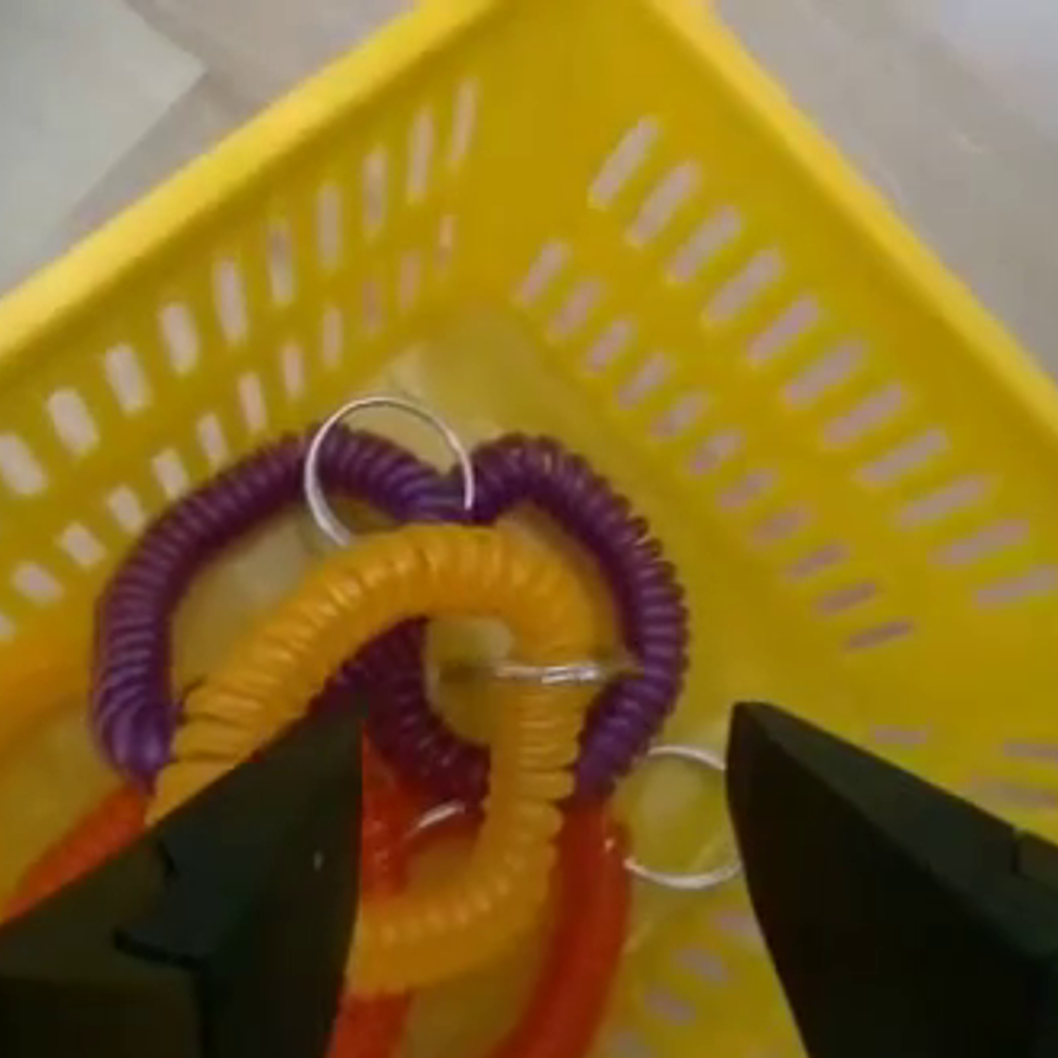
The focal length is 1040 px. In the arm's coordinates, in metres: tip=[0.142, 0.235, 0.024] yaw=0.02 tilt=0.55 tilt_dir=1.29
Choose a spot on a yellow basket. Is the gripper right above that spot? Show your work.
Yellow basket: pixel (947, 511)
Where the gripper would land: (541, 750)
Error right in the picture: about 0.050 m
Error up in the picture: about 0.029 m
Picture right, in the arm's axes = (cos(yaw), sin(yaw)) = (cos(0.02), sin(0.02)) = (1.000, 0.020)
Picture up, in the arm's axes = (-sin(yaw), cos(yaw)) = (-0.020, 1.000)
Move = error right * picture right + error up * picture up = 0.050 * (1.000, 0.020) + 0.029 * (-0.020, 1.000) = (0.049, 0.030) m
Goal = tip + move = (0.142, 0.235) + (0.049, 0.030) = (0.191, 0.265) m
Length of the move = sqrt(0.049^2 + 0.030^2) = 0.057 m
Lined up (within 0.02 m)? 0.057 >= 0.02, so no
